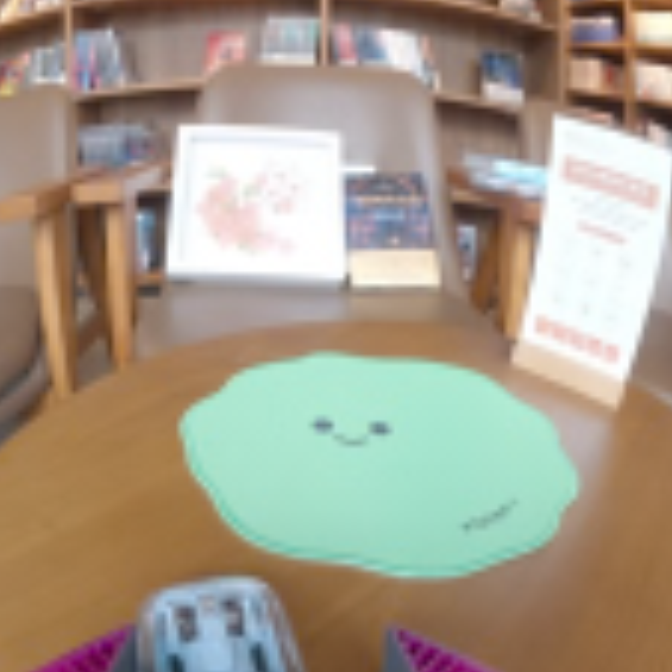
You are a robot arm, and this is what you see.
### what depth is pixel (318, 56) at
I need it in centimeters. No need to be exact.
165 centimeters

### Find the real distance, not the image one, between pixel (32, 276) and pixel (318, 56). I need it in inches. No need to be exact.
50 inches

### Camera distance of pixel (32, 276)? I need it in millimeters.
882 millimeters

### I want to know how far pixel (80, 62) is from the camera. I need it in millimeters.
1507 millimeters

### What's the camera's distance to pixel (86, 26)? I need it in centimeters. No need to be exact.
156 centimeters

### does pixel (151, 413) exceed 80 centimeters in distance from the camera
No

